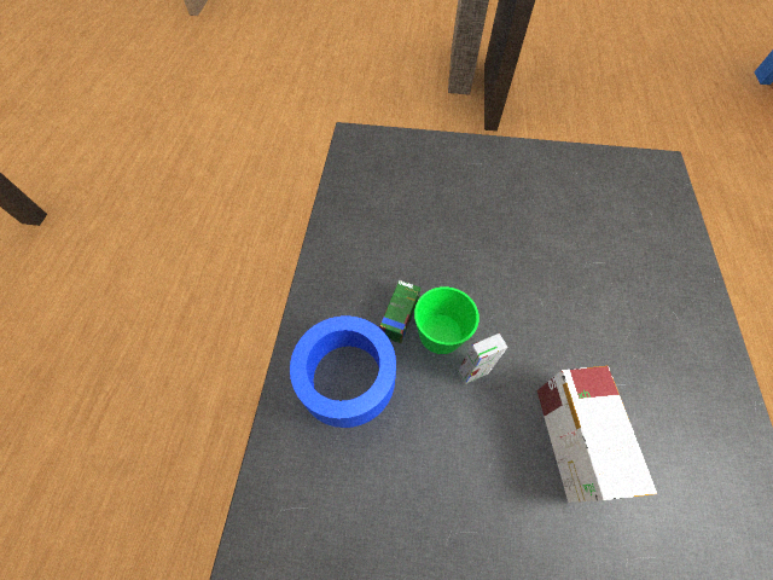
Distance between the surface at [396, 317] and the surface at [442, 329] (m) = 0.062
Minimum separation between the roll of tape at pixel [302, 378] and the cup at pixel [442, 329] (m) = 0.034
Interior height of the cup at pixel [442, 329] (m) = 0.050
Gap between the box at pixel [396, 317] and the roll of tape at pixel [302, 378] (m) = 0.008
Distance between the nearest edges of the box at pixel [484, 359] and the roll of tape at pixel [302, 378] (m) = 0.072
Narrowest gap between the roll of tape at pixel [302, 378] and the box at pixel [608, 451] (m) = 0.159
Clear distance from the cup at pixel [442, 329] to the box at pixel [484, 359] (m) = 0.015
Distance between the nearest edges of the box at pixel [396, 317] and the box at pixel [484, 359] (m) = 0.073
